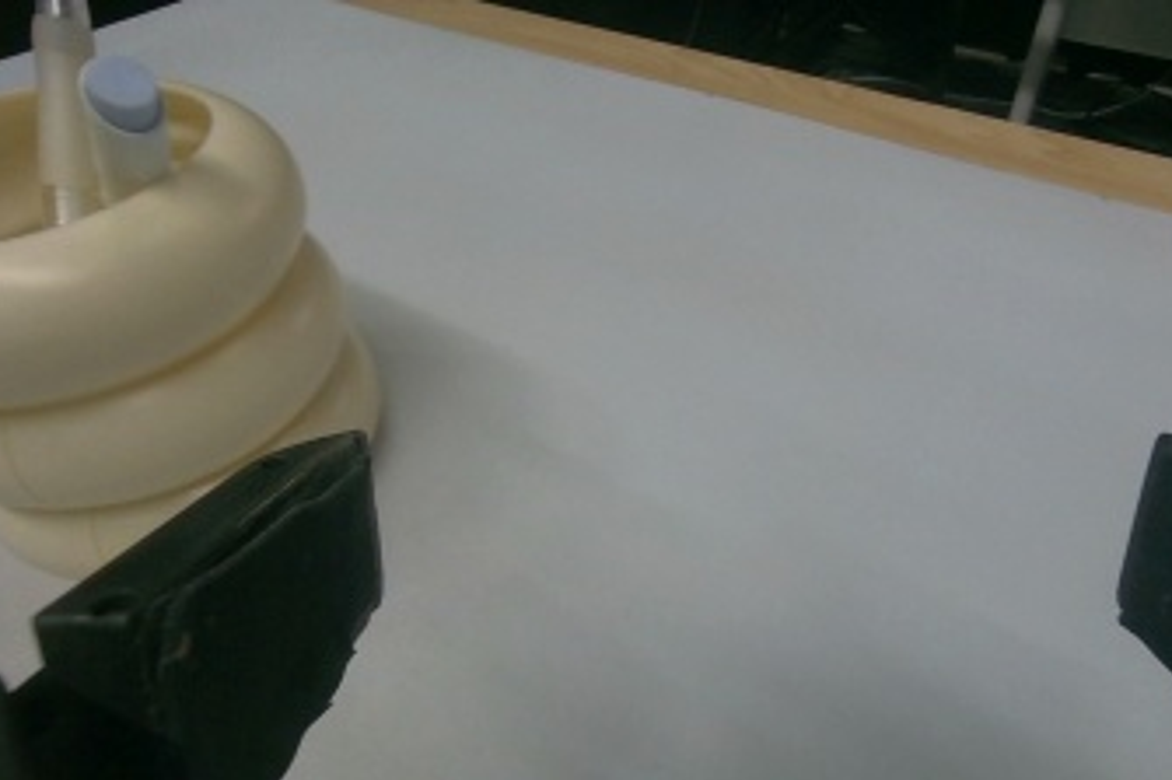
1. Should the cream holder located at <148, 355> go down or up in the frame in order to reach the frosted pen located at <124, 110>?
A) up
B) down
A) up
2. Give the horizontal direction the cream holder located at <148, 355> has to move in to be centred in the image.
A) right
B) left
A) right
